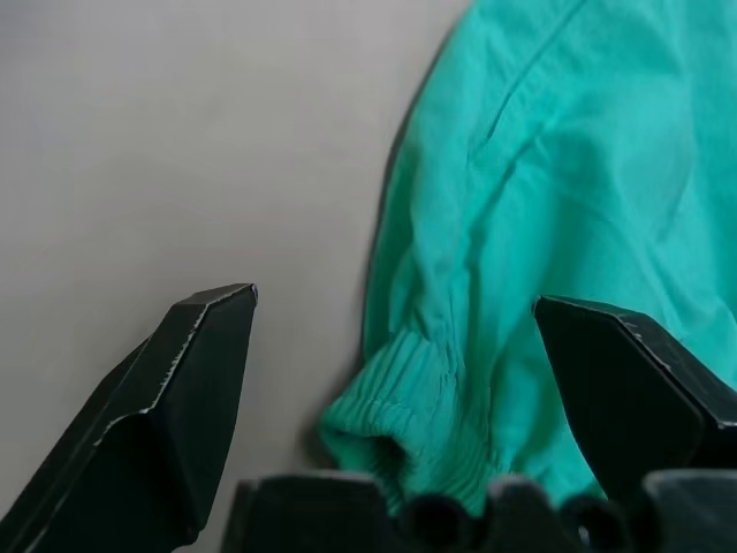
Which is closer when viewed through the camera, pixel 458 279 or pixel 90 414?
pixel 90 414

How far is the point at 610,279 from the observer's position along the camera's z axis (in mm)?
135

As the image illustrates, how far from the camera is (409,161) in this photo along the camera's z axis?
4.77 inches

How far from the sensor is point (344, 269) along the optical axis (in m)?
0.12

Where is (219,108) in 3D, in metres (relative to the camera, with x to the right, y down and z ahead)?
(-0.036, -0.041, 0.112)

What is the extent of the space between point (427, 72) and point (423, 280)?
0.07 metres

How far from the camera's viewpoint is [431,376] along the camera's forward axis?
0.10 m

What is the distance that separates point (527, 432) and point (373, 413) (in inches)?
2.05

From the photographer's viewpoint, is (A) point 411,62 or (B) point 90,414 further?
(A) point 411,62

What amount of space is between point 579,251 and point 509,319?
3.0 cm

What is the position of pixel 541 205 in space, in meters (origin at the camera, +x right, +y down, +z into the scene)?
(0.054, -0.021, 0.140)

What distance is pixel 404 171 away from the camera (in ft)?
0.40

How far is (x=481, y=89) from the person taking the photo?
0.434 ft

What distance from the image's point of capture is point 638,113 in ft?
0.51

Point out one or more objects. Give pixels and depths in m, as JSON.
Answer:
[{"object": "ribbed waistband", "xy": [407, 399], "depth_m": 0.100}]

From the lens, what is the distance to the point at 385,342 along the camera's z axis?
0.394 feet

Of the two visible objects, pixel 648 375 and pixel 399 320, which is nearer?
pixel 648 375

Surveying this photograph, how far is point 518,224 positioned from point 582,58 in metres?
0.07
